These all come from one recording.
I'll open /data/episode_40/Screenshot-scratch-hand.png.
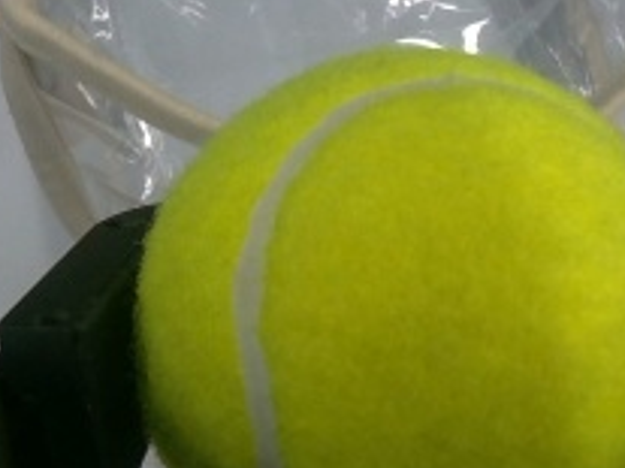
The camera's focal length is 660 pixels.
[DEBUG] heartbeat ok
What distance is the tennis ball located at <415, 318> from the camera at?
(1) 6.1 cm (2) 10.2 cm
(1)
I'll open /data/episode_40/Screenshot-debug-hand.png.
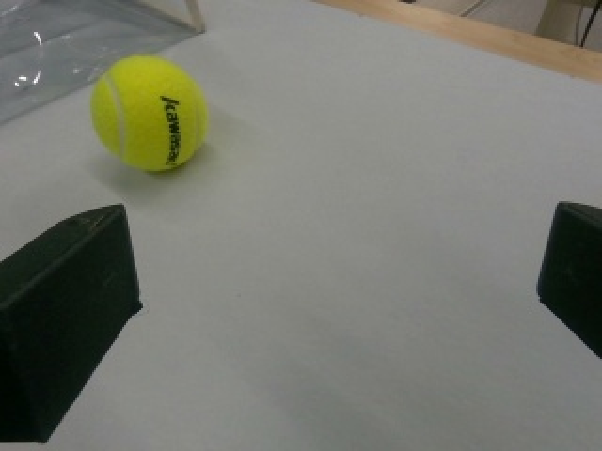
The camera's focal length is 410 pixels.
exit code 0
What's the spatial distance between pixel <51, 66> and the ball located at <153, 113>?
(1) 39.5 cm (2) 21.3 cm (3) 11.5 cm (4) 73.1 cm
(2)
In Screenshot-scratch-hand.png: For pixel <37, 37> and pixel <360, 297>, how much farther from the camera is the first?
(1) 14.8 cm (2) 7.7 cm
(2)
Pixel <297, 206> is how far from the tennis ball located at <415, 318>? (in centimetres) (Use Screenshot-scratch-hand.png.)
1.6 cm
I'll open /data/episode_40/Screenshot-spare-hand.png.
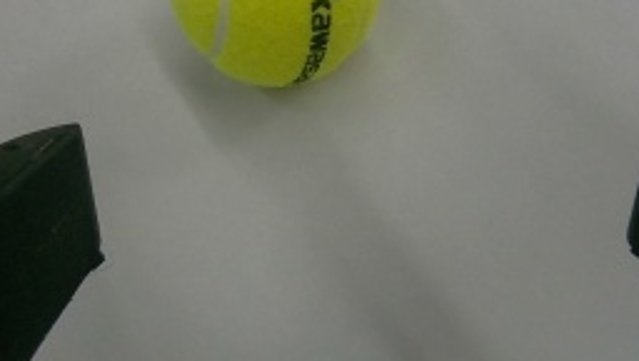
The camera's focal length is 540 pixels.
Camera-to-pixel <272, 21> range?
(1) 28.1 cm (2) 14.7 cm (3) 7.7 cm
(2)
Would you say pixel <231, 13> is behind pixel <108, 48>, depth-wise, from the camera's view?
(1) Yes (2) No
(2)
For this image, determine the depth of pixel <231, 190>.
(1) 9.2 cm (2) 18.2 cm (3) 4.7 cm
(2)
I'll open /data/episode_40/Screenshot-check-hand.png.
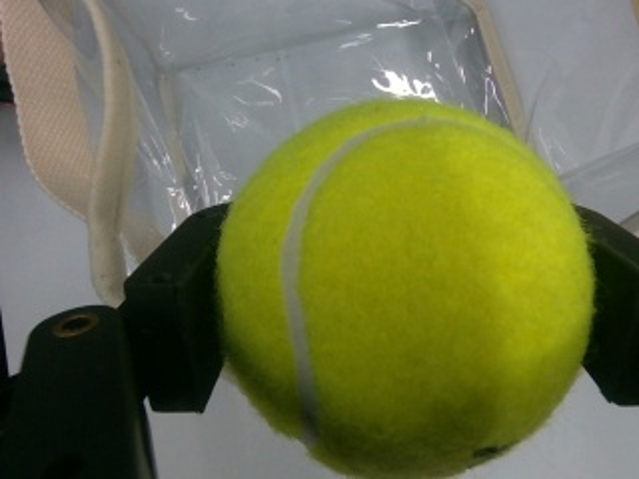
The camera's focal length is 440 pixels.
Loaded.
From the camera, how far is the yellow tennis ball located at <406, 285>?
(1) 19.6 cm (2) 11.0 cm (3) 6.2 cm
(3)
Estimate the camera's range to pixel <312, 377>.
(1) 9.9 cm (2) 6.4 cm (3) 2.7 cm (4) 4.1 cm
(2)
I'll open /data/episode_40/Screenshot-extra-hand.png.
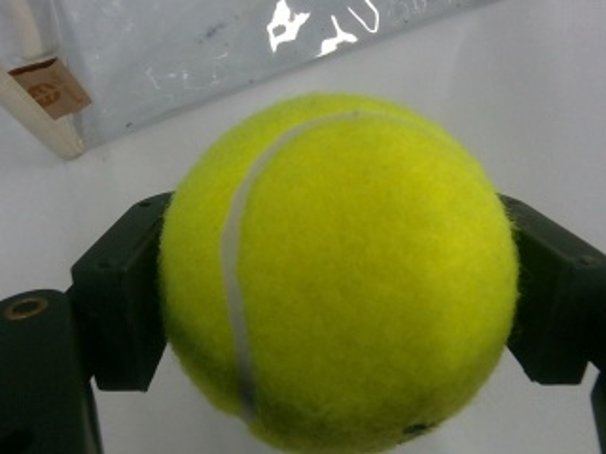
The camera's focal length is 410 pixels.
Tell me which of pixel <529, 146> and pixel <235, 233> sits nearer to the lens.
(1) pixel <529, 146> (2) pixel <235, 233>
(2)
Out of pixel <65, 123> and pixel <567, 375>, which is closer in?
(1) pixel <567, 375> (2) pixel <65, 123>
(1)
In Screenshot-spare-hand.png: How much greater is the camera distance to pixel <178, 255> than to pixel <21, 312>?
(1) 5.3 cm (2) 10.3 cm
(2)
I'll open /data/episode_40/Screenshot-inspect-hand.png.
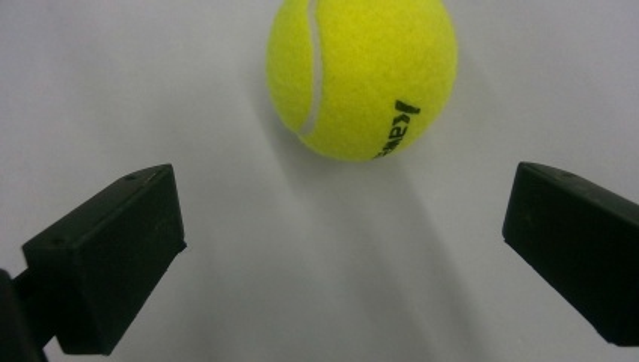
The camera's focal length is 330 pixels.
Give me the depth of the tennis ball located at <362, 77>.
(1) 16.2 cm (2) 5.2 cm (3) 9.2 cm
(3)
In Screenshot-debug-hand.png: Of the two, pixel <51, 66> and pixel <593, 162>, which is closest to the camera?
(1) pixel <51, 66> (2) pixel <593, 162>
(2)
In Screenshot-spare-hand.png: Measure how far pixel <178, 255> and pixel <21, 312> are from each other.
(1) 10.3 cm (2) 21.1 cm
(1)
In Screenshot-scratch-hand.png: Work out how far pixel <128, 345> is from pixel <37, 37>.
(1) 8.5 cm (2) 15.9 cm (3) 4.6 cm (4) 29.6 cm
(1)
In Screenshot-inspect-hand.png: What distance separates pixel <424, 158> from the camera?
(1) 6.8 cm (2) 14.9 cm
(2)
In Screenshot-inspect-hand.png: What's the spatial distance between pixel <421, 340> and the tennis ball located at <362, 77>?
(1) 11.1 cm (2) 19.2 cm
(1)
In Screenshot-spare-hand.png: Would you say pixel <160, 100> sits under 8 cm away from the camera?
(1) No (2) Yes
(1)
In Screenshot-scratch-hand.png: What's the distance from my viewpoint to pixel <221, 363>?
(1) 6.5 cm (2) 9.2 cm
(1)
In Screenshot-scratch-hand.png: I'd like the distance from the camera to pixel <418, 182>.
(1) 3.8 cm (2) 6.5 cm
(2)
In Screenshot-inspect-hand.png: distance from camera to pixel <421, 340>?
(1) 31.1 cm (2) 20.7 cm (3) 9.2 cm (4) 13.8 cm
(4)
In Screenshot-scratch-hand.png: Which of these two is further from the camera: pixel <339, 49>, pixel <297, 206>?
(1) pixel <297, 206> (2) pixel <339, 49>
(2)
